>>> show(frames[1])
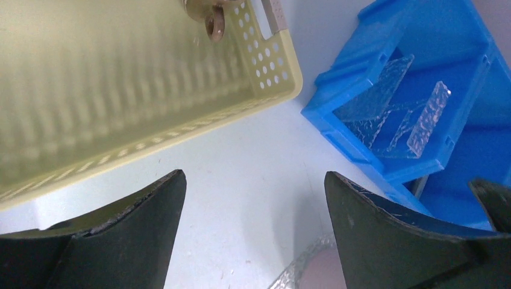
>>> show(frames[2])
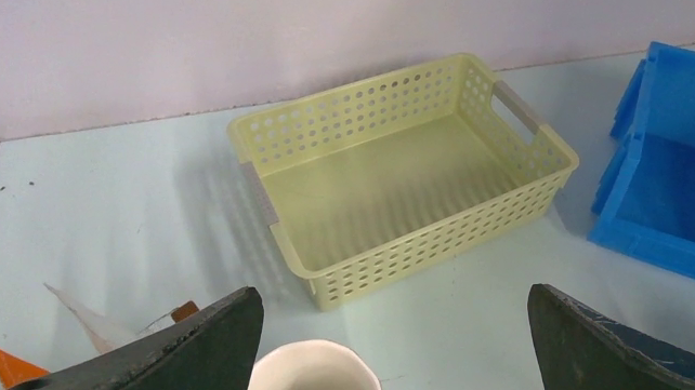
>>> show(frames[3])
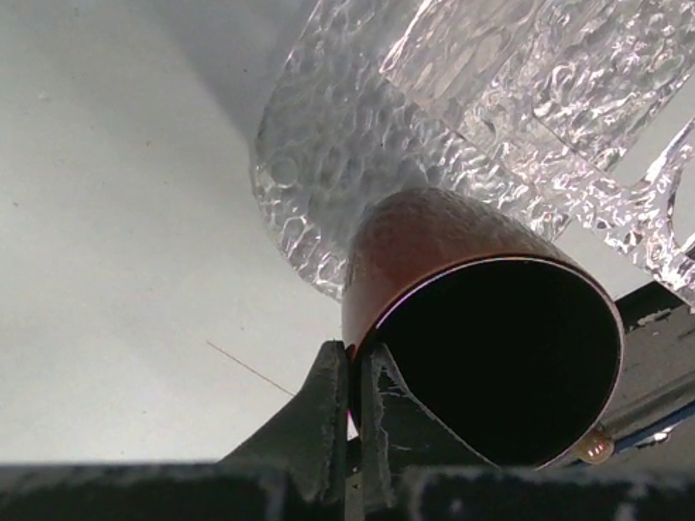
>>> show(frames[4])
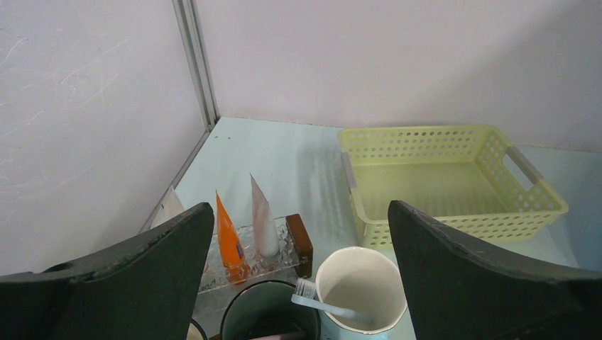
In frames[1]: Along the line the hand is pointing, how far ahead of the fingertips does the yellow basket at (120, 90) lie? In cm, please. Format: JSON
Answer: {"estimate_cm": 13.0}
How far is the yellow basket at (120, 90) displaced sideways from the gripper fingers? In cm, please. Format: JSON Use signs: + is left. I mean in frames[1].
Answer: {"left_cm": 13.7}
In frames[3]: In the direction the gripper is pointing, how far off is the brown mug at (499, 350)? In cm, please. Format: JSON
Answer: {"estimate_cm": 1.6}
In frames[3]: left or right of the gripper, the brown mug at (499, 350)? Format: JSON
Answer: {"estimate": "right"}
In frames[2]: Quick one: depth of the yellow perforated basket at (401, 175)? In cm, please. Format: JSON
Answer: {"estimate_cm": 54.5}
